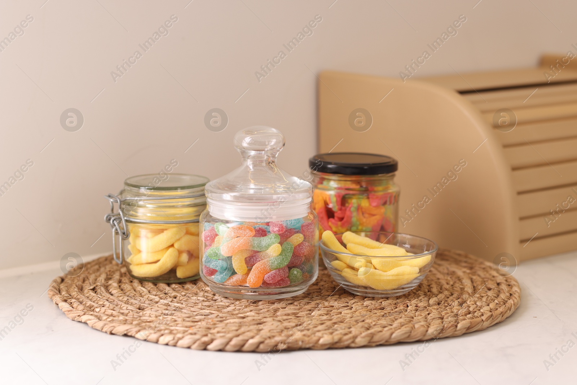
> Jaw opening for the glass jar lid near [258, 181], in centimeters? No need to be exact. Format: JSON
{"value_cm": 9}
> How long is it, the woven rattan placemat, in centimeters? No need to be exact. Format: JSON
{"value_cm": 36}
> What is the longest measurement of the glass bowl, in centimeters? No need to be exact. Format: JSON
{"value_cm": 9}
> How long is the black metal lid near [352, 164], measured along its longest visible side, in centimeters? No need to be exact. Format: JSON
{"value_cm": 8}
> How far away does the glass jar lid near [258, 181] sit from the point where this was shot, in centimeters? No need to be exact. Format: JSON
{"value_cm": 74}
